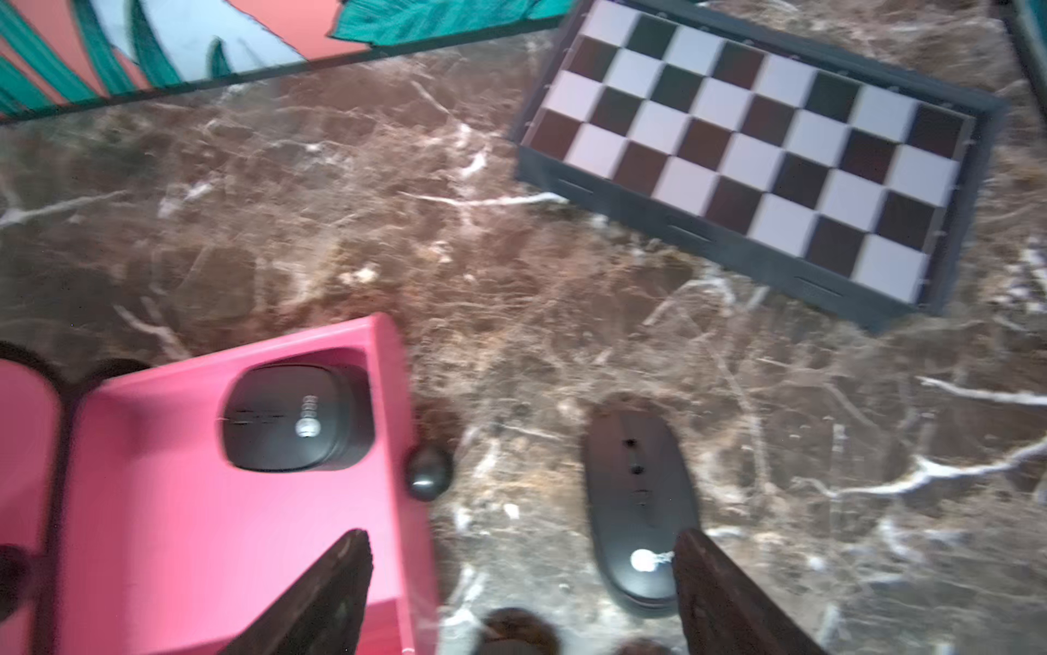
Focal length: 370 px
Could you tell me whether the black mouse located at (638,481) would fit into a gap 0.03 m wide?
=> no
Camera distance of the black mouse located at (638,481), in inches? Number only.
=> 7.6
